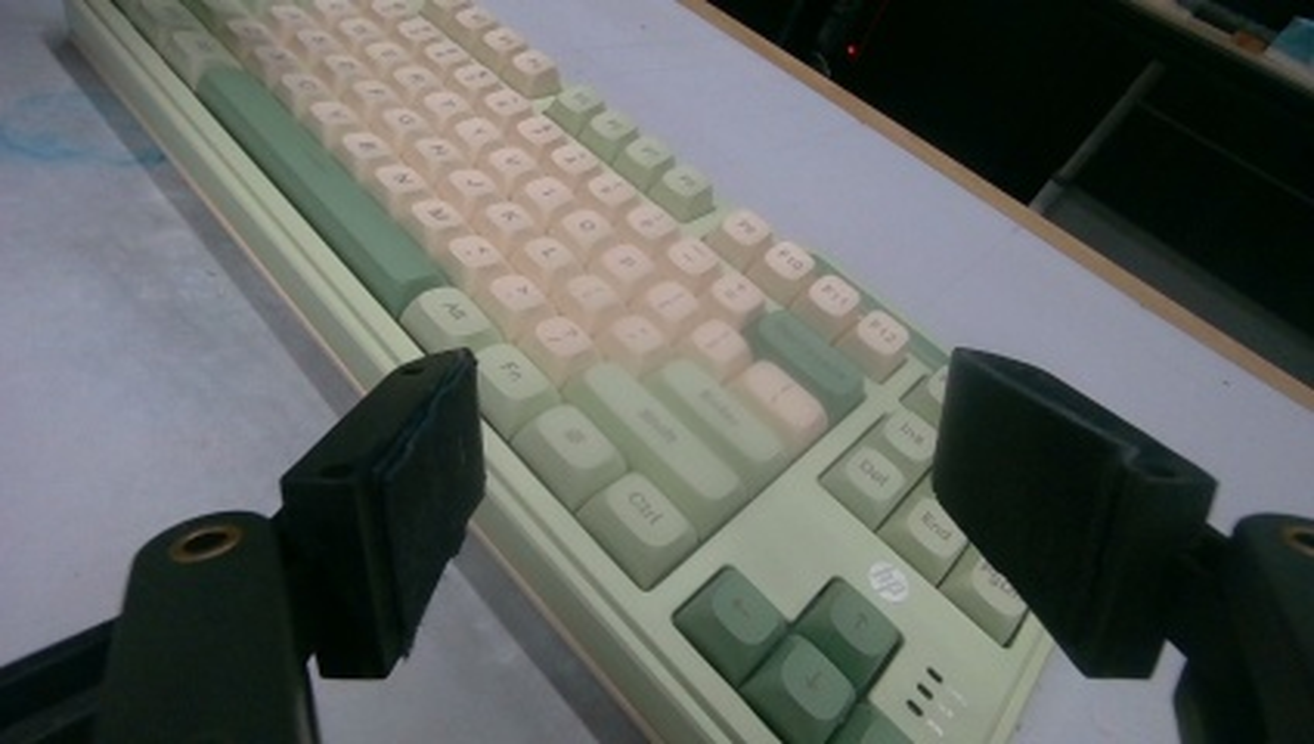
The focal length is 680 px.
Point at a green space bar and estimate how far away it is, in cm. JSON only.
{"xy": [370, 243], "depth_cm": 17.9}
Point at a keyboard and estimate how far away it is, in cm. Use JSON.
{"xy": [454, 203], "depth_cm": 20.6}
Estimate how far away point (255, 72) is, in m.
0.223
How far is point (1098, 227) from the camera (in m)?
1.439
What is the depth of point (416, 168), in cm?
21.3
